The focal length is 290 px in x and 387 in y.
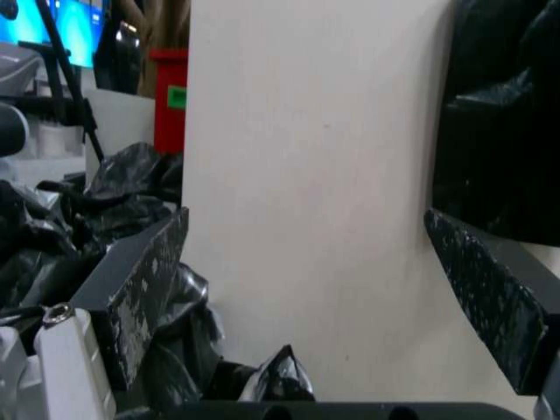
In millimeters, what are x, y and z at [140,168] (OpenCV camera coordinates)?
(-298, -68, 616)

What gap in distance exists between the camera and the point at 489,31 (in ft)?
1.32

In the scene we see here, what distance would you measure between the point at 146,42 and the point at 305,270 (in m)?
0.84

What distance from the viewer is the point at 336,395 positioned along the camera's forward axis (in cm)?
56.6

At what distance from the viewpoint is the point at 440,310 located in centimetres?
50.2

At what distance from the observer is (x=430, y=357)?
1.694 feet

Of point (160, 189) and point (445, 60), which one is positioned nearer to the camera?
point (445, 60)

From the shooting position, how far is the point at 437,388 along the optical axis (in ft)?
1.71

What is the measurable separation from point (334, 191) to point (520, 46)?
0.31 m

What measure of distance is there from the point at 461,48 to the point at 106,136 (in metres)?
0.86

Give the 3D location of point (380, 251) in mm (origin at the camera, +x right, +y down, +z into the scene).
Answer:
(184, 56, 511)

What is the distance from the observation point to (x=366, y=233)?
513 millimetres

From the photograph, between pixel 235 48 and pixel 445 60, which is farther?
pixel 235 48

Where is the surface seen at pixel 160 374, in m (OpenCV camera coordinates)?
(-0.169, 0.176, 0.405)

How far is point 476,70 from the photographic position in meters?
0.41

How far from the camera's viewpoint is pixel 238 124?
53.7cm

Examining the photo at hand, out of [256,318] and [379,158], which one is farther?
[256,318]

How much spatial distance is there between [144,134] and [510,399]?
95.7cm

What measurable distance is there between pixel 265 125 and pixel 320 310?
285mm

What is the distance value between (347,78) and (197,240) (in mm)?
373

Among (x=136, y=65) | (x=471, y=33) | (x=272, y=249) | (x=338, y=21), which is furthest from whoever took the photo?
(x=136, y=65)

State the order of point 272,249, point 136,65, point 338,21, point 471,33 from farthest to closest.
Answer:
point 136,65
point 272,249
point 338,21
point 471,33

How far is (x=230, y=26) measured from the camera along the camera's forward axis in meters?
0.52
